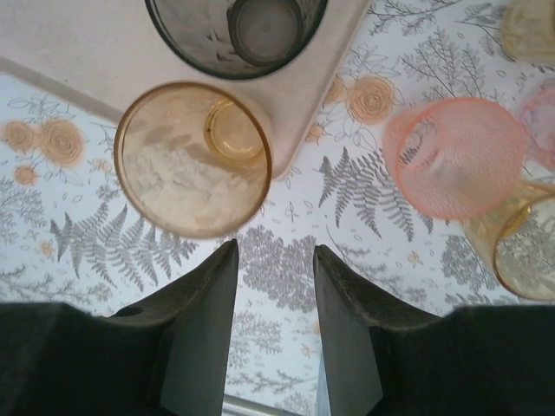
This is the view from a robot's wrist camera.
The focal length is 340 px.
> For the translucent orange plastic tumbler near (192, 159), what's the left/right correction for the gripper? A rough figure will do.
Roughly 2in left for the translucent orange plastic tumbler near (192, 159).
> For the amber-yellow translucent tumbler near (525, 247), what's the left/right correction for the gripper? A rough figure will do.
Roughly 9in right for the amber-yellow translucent tumbler near (525, 247).
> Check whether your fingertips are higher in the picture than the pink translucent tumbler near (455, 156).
No.
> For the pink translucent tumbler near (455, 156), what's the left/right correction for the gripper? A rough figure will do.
Roughly 4in right for the pink translucent tumbler near (455, 156).
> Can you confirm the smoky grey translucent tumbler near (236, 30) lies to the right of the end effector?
No.
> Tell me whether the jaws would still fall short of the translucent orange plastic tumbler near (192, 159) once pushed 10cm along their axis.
No.
